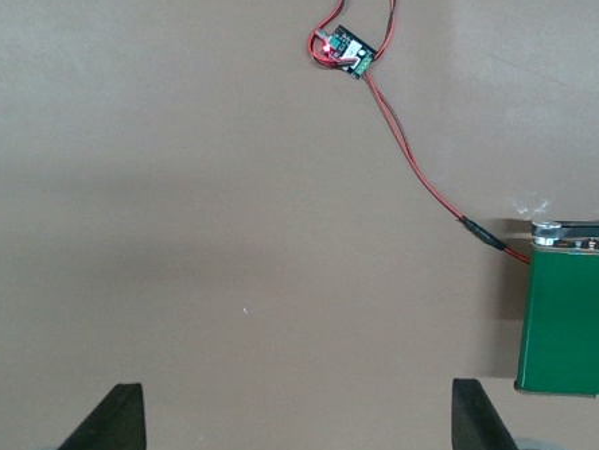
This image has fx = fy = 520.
### Report the depth value at the spot at [321, 309]. Answer in cm. Reply in plain English.
The distance between the lens and the spot at [321, 309] is 60.3 cm.

### Is the camera more than 90 cm away from the spot at [308, 365]? (yes/no)
no

### How far back from the lens is the spot at [583, 442]? Answer in cm. Reply in plain English.
The estimated depth of the spot at [583, 442] from the camera is 61.5 cm.

### Work out how far the spot at [334, 220] is from the camera's viewpoint. Answer in cm. Reply in plain English.
The spot at [334, 220] sits 58.0 cm from the camera.

### quick q: the spot at [385, 70] under 30 cm from the cam? (yes/no)
no

### Next, the distance between the spot at [308, 365] and the spot at [334, 220]. Answer in cm. Reply in plain English.
distance from the spot at [308, 365] to the spot at [334, 220] is roughly 17.6 cm

### Find the distance between the spot at [327, 62] and the camera. Answer in cm. Reply in plain English.
The spot at [327, 62] lies at roughly 53.4 cm from the camera.

### Tell me the distance from the viewpoint to the spot at [584, 11]. Answer in cm. Reply in plain English.
As far as I can tell, the spot at [584, 11] is 51.1 cm from the camera.

